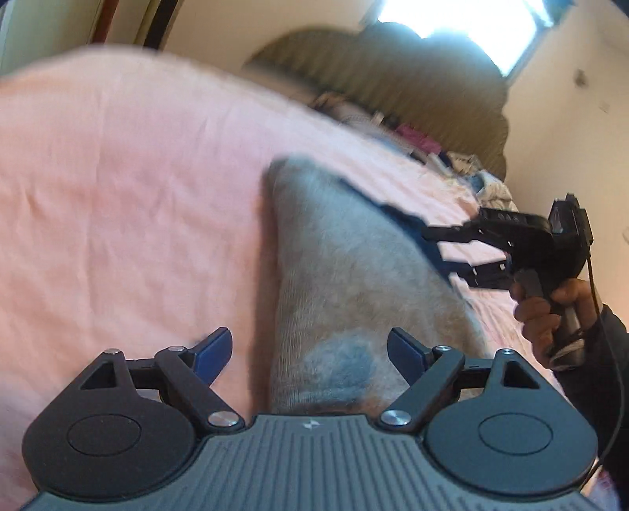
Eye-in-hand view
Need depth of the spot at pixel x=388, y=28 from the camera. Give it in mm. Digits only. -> 1043
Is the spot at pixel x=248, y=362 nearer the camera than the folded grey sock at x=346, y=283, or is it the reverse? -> spot at pixel x=248, y=362
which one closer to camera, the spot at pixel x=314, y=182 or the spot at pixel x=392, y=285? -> spot at pixel x=392, y=285
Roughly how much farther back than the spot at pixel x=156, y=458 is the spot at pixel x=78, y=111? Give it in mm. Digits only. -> 171
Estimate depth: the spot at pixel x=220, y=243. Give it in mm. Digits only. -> 208
